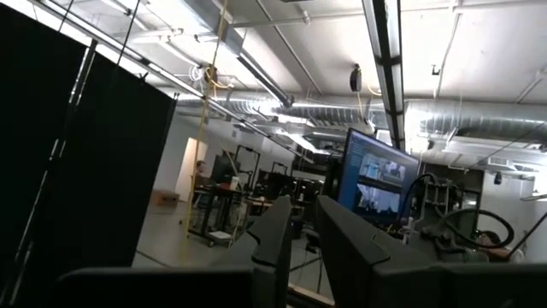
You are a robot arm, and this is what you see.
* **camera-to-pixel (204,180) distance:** 5.3m
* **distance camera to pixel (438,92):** 3.7m
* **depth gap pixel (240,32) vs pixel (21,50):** 2.2m
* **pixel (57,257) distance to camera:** 1.9m
